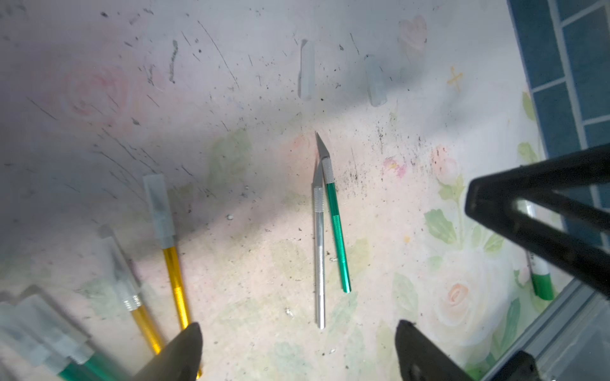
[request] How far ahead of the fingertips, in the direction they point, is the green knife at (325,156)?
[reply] The along-axis distance from the fingertips to the green knife works out to 115 mm.
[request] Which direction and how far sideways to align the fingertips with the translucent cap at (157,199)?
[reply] The lateral move that lines the hand up with the translucent cap at (157,199) is 97 mm to the left.
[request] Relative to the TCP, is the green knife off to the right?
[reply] yes
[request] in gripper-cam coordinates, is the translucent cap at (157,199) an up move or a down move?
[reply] To face the translucent cap at (157,199) head-on, the arm should shift in its camera frame up.
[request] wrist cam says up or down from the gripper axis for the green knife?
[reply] In image space, the end effector points at the green knife after moving up.
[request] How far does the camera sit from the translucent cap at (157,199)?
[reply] The camera's distance to the translucent cap at (157,199) comes out to 147 mm.
